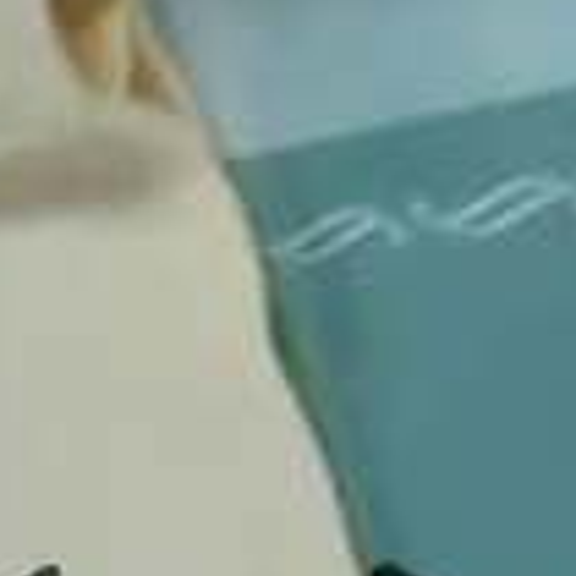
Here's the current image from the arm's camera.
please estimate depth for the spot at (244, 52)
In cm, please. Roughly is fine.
25 cm.
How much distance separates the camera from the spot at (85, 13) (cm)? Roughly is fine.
26 cm.
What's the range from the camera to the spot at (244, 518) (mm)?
292 mm.
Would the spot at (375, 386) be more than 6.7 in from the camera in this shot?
Yes.
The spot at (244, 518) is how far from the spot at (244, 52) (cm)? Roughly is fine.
11 cm.
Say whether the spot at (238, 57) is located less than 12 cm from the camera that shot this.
No.
